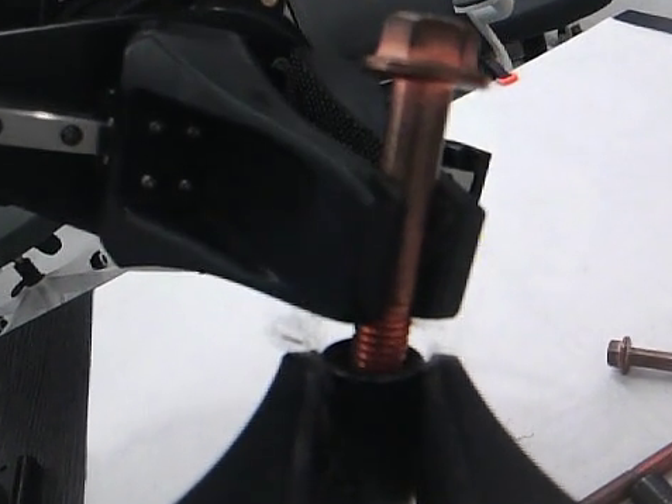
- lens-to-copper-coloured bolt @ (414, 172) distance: 10.2 cm.
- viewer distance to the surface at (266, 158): 12.7 cm.
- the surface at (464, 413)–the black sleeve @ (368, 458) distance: 2.0 cm.
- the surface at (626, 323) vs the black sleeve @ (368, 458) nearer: The black sleeve @ (368, 458).
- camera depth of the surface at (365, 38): 157.0 cm.
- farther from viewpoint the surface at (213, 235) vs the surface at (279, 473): The surface at (213, 235).
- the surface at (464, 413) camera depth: 9.7 cm.
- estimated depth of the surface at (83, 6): 19.2 cm.
